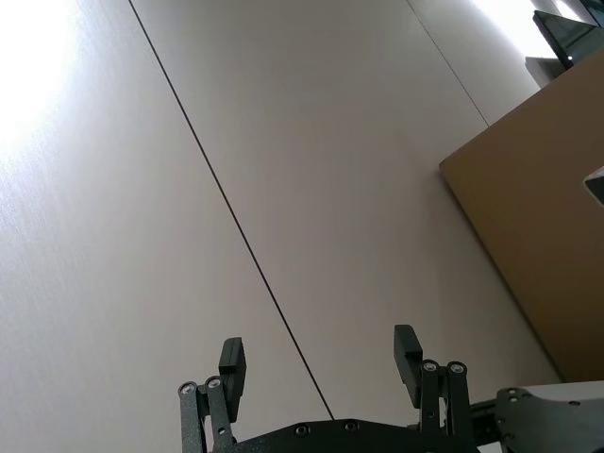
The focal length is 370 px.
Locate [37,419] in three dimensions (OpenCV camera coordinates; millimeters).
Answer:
(-278, 207, 386)

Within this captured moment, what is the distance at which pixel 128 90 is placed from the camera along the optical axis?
1.949 ft

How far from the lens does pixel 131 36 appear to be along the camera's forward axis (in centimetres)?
63.6

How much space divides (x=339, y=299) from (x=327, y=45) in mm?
600

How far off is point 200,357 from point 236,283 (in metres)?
0.116

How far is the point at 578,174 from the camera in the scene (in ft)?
2.253

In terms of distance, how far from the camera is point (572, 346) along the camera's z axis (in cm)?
78.8

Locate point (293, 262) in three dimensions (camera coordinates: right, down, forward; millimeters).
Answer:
(-16, 69, 625)

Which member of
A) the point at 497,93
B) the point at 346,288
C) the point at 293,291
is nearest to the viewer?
the point at 293,291

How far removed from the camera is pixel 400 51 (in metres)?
1.022

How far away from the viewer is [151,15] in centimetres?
66.8

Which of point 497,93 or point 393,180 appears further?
point 497,93

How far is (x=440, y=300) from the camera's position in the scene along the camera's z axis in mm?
753

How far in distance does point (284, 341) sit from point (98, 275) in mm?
273

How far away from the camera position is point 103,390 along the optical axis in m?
0.424

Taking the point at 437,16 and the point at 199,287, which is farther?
the point at 437,16

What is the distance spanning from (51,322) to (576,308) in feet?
3.013

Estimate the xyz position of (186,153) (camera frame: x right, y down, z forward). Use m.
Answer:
(-0.190, -0.110, 0.602)

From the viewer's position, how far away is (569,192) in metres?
0.707

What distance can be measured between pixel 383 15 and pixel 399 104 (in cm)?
31.6

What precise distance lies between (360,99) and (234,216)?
447mm

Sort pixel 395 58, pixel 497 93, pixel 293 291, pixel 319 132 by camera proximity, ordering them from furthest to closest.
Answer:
pixel 497 93 > pixel 395 58 > pixel 319 132 > pixel 293 291

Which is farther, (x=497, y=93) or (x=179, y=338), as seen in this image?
(x=497, y=93)
